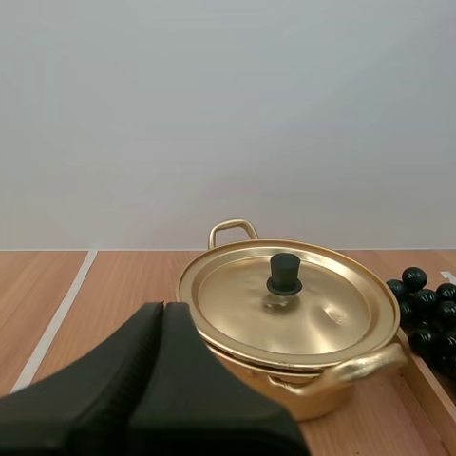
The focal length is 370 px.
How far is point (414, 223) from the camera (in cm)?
48.9
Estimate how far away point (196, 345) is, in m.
0.090
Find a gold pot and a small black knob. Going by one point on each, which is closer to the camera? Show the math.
Gold pot: pixel (303, 393), depth ≈ 22.1 cm
Small black knob: pixel (283, 272), depth ≈ 27.6 cm
Depths: 22.1 < 27.6
Answer: gold pot
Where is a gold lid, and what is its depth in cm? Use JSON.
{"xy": [313, 304], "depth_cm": 27.4}
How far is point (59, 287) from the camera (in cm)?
42.7
